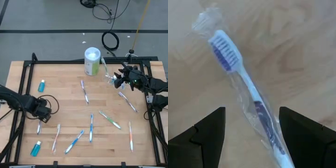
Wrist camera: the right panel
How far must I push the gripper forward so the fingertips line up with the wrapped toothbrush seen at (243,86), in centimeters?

3.2 centimeters

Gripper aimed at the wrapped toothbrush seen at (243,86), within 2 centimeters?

yes

